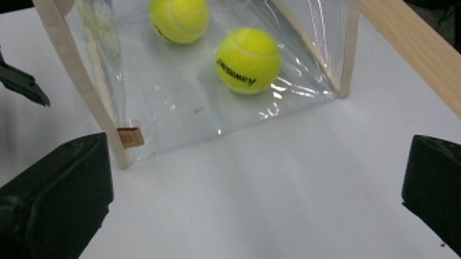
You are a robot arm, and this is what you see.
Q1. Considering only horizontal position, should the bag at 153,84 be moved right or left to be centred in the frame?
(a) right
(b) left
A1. (a) right

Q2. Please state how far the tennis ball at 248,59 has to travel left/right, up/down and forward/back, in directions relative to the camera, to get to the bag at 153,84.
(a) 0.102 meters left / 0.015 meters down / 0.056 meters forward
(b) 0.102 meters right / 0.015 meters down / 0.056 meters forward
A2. (a) 0.102 meters left / 0.015 meters down / 0.056 meters forward

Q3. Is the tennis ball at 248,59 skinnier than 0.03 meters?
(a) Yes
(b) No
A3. (b) No

